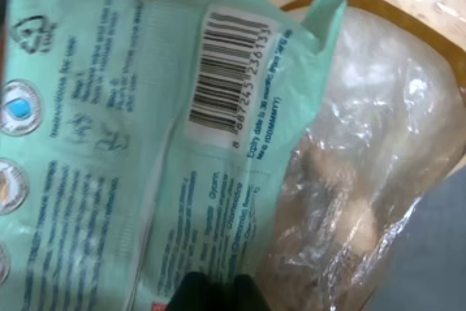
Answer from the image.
[INFO] gripper line to the mint-green plastic wipes pack near (165,77), vertical (wrist cam): 4.5 centimetres up
[INFO] L/R of the mint-green plastic wipes pack near (165,77) w.r.t. gripper: Left
[INFO] the barcode near (237,33) sideways distance from gripper: 0.5 centimetres to the right
[INFO] axial distance tip to the mint-green plastic wipes pack near (165,77): 1.8 centimetres
[INFO] gripper line to the barcode near (237,33), vertical (wrist cam): 5.5 centimetres up
[INFO] measured depth of the barcode near (237,33): 8.7 centimetres
